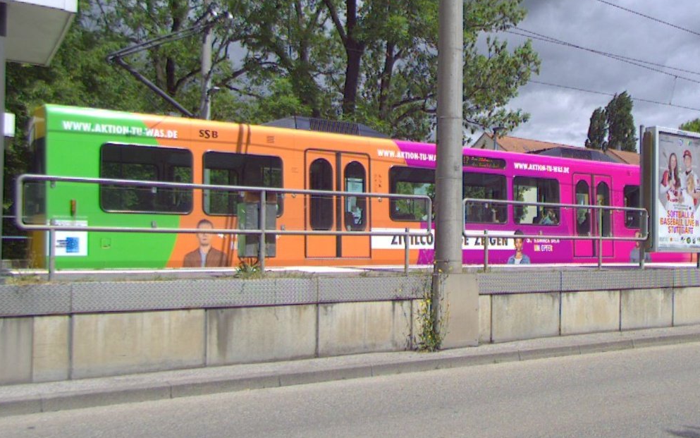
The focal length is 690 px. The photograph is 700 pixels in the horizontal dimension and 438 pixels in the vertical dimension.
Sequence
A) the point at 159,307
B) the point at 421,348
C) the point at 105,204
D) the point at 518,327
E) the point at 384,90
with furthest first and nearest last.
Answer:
the point at 384,90 > the point at 105,204 > the point at 518,327 > the point at 421,348 > the point at 159,307

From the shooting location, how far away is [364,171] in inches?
558

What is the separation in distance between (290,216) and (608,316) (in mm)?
6252

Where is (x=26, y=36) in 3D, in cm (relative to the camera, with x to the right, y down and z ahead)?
(-322, -176, 734)

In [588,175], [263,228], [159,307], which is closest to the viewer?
[159,307]

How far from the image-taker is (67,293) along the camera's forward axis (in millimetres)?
6373

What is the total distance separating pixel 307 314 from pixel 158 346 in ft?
5.10

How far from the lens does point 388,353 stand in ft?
24.6

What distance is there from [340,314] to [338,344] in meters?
0.32

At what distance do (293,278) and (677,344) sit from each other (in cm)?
520

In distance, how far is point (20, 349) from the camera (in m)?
6.19

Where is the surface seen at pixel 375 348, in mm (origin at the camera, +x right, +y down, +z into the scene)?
(299, 1403, 7819)

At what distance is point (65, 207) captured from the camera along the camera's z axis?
11.5 meters

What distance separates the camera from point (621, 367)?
743cm

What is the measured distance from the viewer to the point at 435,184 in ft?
27.2

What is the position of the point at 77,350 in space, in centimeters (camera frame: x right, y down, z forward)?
(-238, 112, 635)

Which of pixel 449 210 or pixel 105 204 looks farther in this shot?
pixel 105 204

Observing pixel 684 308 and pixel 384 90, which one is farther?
pixel 384 90

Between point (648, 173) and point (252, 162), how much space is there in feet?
27.9

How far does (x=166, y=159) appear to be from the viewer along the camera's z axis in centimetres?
1484

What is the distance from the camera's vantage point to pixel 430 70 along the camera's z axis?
824 centimetres

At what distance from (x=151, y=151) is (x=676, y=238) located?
10124 millimetres

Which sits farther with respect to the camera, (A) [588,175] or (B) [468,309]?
(A) [588,175]
